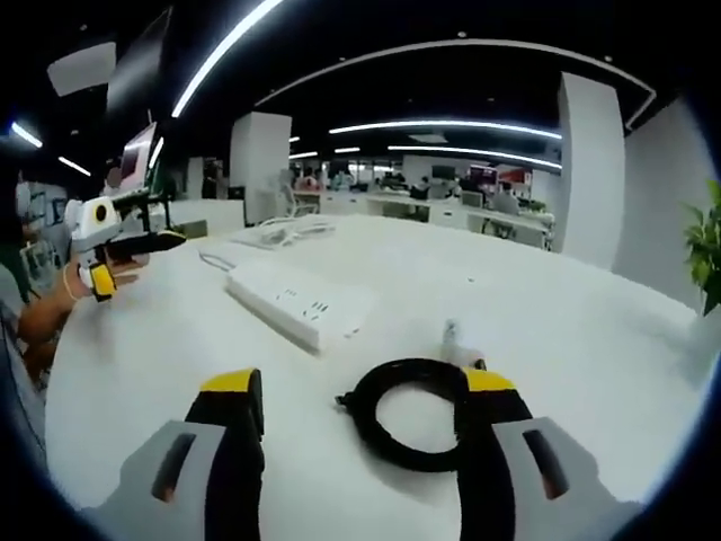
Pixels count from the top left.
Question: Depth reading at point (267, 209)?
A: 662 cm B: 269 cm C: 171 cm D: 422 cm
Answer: D: 422 cm

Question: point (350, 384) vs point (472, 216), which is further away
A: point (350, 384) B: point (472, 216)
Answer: B: point (472, 216)

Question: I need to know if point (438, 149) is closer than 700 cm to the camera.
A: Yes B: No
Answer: A: Yes

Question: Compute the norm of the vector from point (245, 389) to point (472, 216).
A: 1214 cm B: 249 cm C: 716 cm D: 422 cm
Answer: B: 249 cm

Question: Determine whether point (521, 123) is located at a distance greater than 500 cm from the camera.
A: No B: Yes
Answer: A: No

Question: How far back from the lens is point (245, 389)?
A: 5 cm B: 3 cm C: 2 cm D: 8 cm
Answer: D: 8 cm

